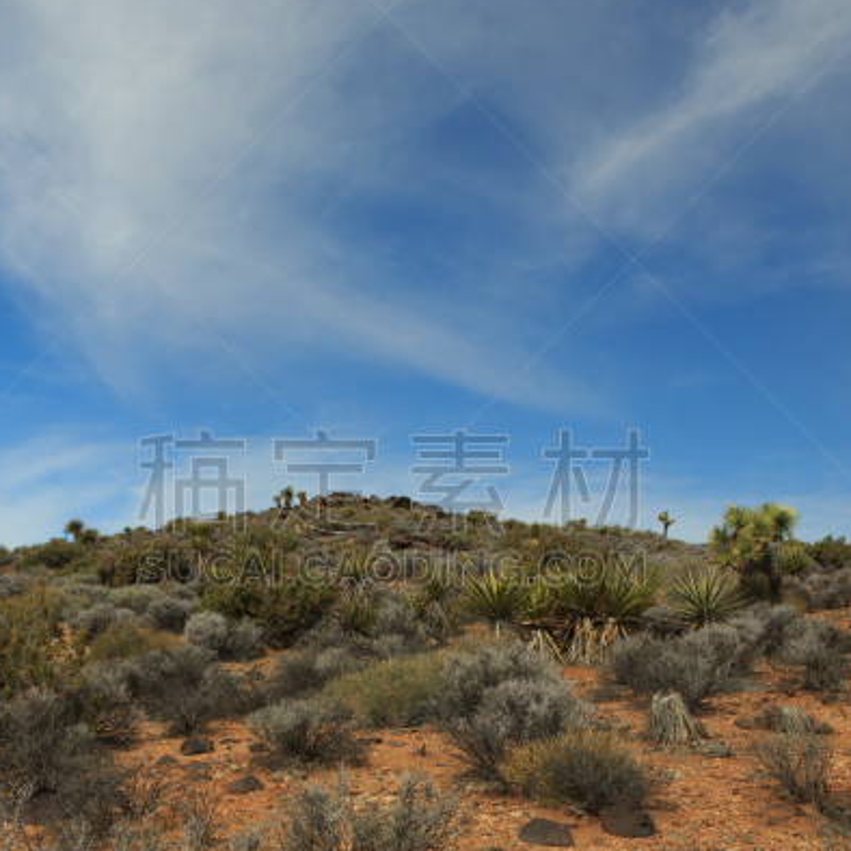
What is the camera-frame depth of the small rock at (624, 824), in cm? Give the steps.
Edges: (599, 820), (654, 823)
True size parallel to the image plane ≈ 40.4 cm
Size in pixels = sqrt((654 - 599)^2 + (823 - 820)^2) = 55 px
Focal length ≈ 790 px
Distance from the camera = focal length * true size / size in pixels = 790 * 40.4 / 55 = 580.3 cm
